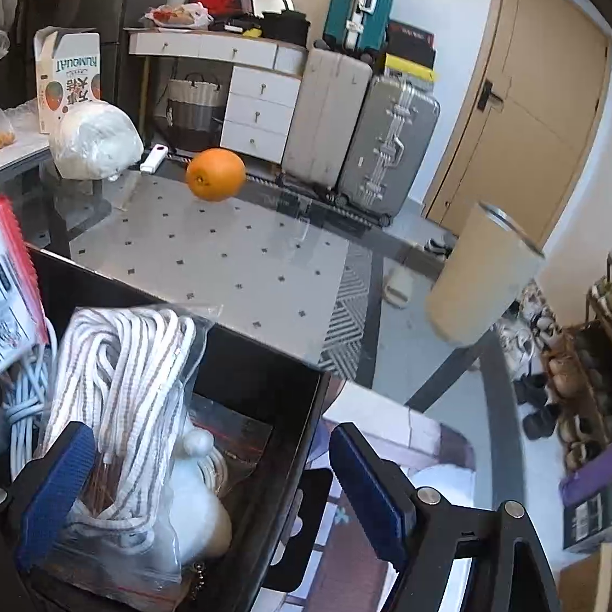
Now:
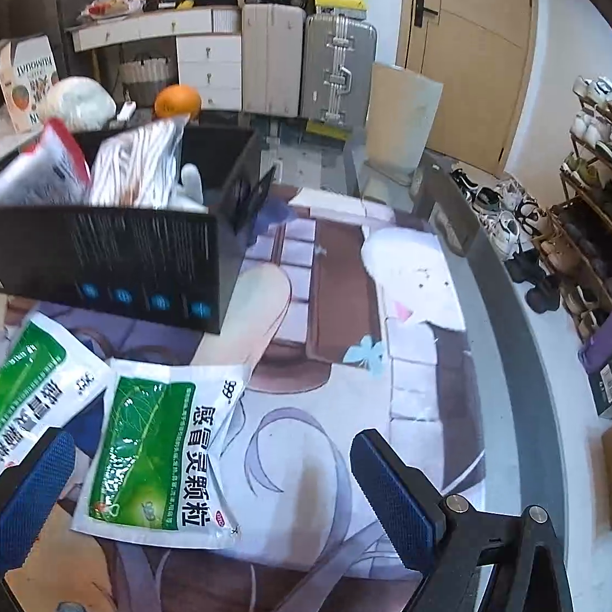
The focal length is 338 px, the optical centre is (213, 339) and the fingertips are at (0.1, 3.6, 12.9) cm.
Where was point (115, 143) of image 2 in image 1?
[94, 328]
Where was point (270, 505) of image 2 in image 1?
out of view
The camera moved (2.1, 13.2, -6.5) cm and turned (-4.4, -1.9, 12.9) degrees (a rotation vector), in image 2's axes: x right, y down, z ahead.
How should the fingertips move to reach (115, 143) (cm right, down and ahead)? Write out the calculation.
In image 1: (94, 328)
Lens distortion: too large to triangulate
Estimated depth ≈ 19.5 cm
Right of the camera ≈ -6.7 cm
Down from the camera ≈ -13.4 cm
From the fingertips = (right, down, depth) - fingertips = (-6.7, -13.4, 19.5) - (0.1, 3.6, 12.9) = (-6.8, -17.0, 6.6) cm
If I closed now, would that point be between the fingertips? no
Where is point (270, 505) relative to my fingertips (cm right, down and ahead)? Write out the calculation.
In image 1: out of view, so can't triangulate
Estimated depth ≈ 12.6 cm
Right of the camera ≈ 2.3 cm
Down from the camera ≈ 6.9 cm
From the fingertips = (right, down, depth) - fingertips = (2.3, 6.9, 12.6) - (0.1, 3.6, 12.9) = (2.2, 3.3, -0.3) cm
If I closed now, would that point be between the fingertips? no
